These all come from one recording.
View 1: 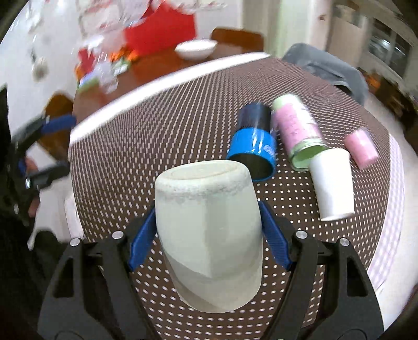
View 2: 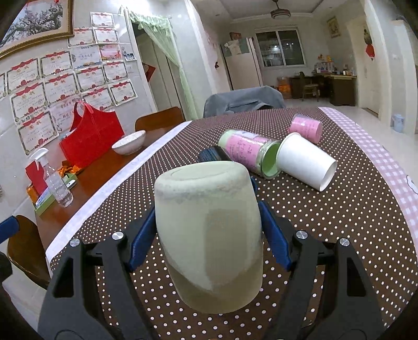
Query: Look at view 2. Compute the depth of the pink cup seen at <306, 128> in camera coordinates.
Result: approximately 30.8 centimeters
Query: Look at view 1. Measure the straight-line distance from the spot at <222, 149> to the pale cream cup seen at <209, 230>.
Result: approximately 19.5 centimeters
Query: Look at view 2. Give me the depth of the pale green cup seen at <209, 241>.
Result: approximately 7.8 centimeters
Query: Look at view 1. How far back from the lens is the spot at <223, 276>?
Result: approximately 7.8 centimeters
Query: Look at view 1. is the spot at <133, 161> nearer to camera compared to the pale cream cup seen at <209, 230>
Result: no
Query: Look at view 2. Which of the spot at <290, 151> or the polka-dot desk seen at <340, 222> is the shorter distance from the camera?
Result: the polka-dot desk seen at <340, 222>
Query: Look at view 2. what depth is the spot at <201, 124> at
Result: approximately 67.8 centimeters
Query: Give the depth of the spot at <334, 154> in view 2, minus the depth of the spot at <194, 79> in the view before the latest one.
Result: -16.2 centimeters
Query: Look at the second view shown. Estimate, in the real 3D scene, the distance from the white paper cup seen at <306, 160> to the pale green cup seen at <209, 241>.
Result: approximately 19.2 centimeters
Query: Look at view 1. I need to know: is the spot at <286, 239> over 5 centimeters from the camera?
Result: yes
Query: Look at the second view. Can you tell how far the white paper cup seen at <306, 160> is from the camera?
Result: approximately 20.4 centimeters
